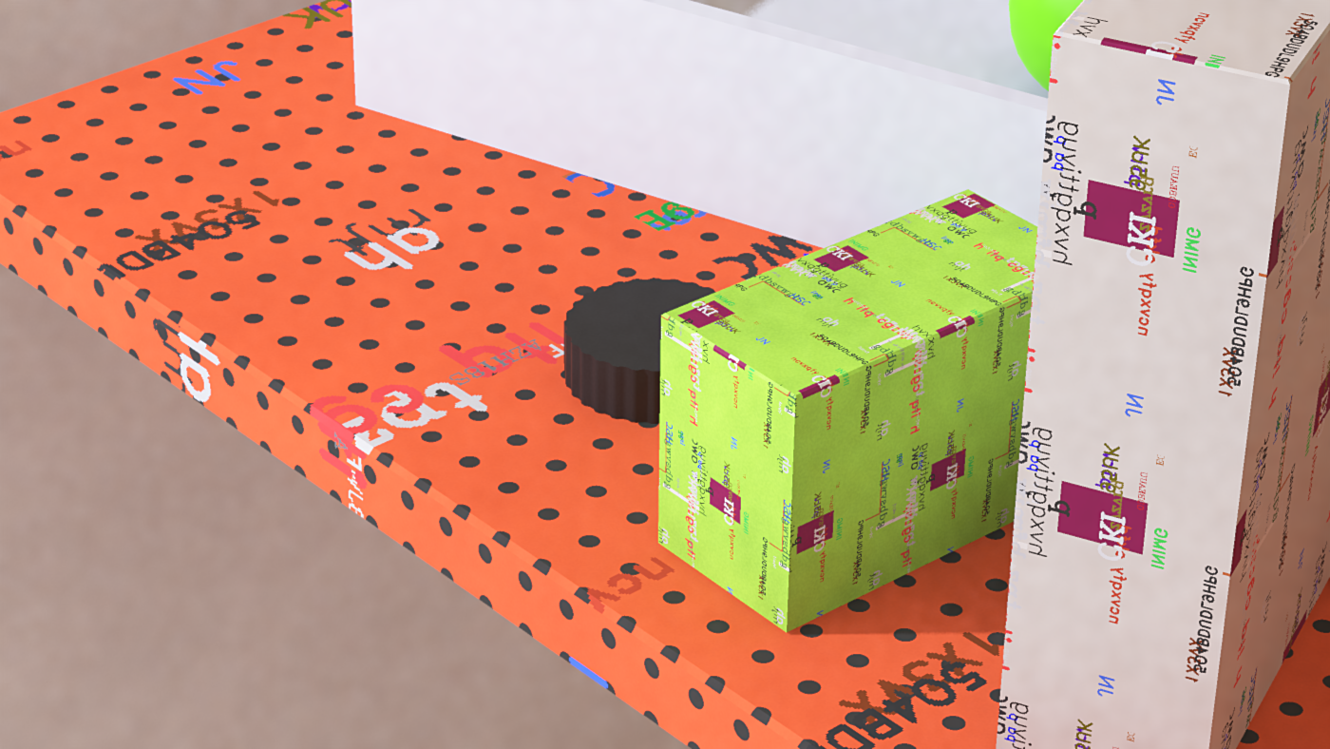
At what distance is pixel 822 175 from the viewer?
114.5cm

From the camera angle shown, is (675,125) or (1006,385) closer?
(1006,385)

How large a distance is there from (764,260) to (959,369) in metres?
0.195

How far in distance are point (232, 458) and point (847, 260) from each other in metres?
0.616

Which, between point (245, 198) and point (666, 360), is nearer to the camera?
point (666, 360)

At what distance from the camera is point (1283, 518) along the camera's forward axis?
906 mm

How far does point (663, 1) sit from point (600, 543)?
0.232m

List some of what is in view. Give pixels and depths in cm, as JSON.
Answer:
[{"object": "box", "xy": [848, 410], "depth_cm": 94.2}]

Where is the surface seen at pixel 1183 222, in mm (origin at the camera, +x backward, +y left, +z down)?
(-815, -126, -37)

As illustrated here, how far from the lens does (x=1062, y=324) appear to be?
0.844 metres

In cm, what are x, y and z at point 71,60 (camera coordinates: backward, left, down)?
(-139.0, 24.6, -13.0)

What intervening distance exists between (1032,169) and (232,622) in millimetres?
618

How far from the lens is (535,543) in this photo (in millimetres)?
1004

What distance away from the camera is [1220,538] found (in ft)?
2.801

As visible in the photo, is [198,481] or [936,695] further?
[198,481]

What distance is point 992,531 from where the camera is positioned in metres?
1.011

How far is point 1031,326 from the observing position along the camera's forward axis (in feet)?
2.784

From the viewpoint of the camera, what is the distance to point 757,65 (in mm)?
1139
